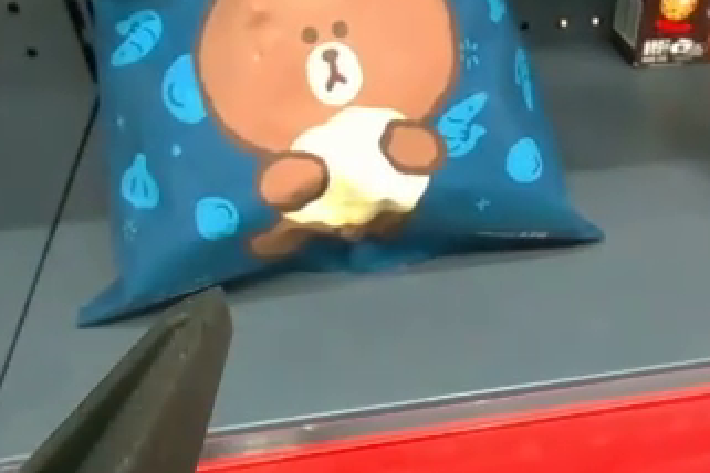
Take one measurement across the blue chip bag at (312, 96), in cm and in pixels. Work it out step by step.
Physical size ≈ 15.2 cm
Endpoints: (105, 131), (528, 61)
Apparent size = √((528 − 105)² + (131 − 61)²) = 429 px
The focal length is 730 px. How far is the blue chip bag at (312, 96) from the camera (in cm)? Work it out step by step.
Depth = focal length × physical size / apparent size = 730 × 15.2 / 429 = 25.9 cm
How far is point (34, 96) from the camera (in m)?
0.40
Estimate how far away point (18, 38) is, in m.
0.39
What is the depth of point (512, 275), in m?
0.29
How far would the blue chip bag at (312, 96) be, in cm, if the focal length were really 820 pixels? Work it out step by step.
Depth = focal length × physical size / apparent size = 820 × 15.2 / 429 = 29.1 cm
